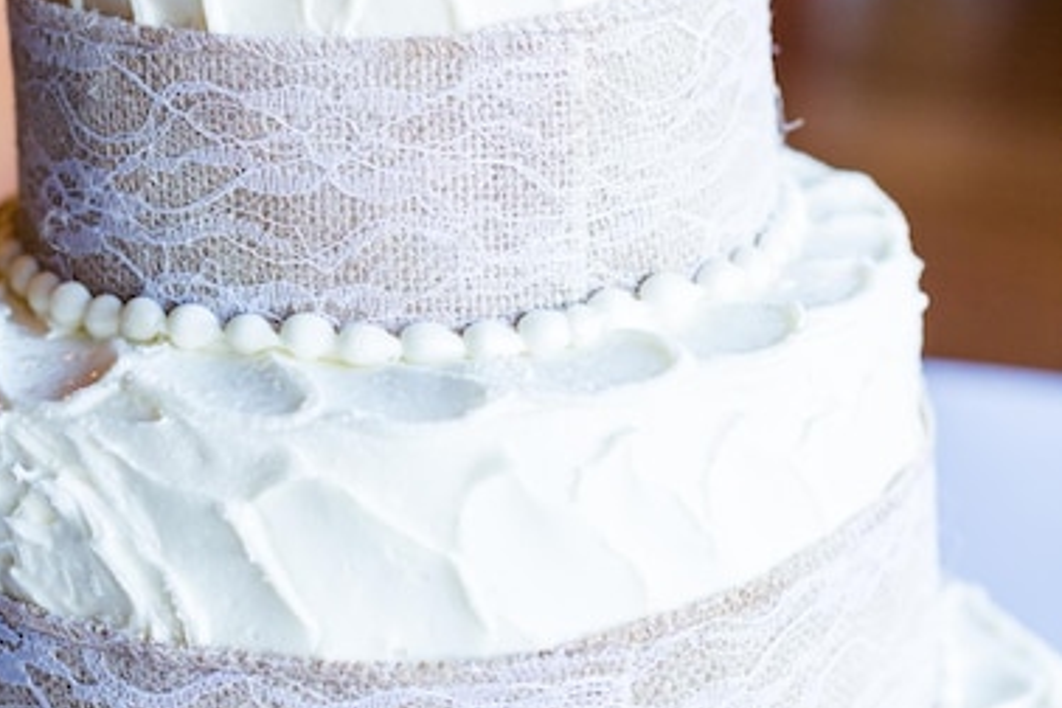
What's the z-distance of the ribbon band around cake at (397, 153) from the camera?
approx. 729mm
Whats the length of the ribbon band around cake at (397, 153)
approx. 156mm
